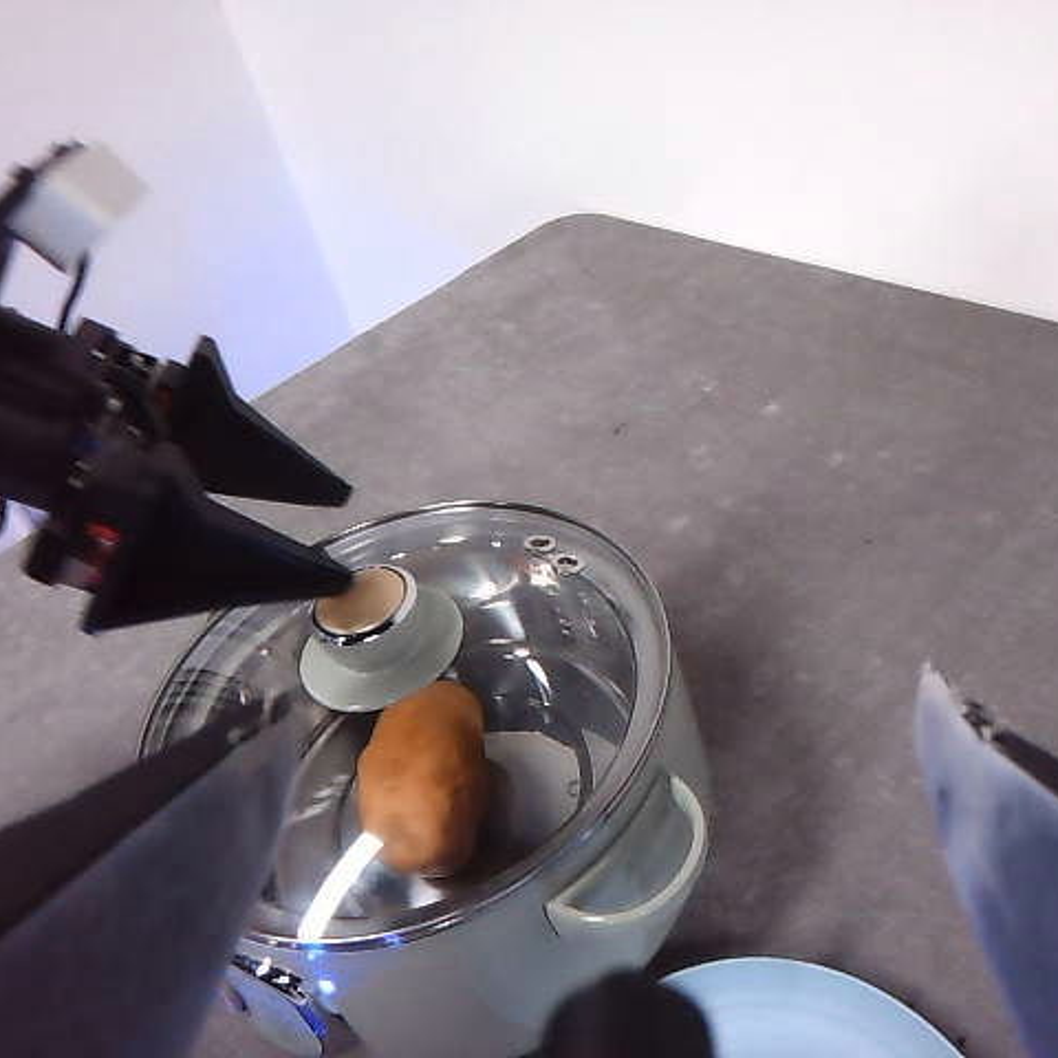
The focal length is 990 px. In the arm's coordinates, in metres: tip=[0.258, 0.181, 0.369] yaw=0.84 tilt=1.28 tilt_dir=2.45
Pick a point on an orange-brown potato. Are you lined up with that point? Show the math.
Orange-brown potato: at (424, 772)
Spot straight below the gripper: below the picture
Offset right in the picture: about -0.113 m
Offset up in the picture: about 0.192 m
Picture right, in the arm's axes = (cos(yaw), sin(yaw)) = (cos(0.84), sin(0.84)) = (0.667, 0.745)
Picture up, in the arm's axes = (-sin(yaw), cos(yaw)) = (-0.745, 0.667)
Move = offset right * picture right + offset up * picture up = -0.113 * (0.667, 0.745) + 0.192 * (-0.745, 0.667) = (-0.218, 0.044) m
New position = tip + move = (0.258, 0.181) + (-0.218, 0.044) = (0.040, 0.225) m
Distance to move = sqrt((-0.218)^2 + 0.044^2) = 0.222 m
Lined up (within 0.02 m)? 0.222 >= 0.02, so no
